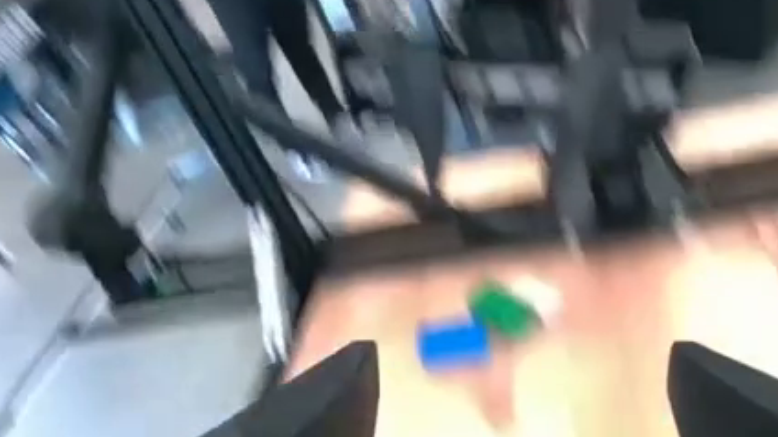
I need the width of the blue block. Roughly is fine.
=> Roughly 47 millimetres
how long is the thing, the blue block
Roughly is fine.
=> Roughly 66 millimetres
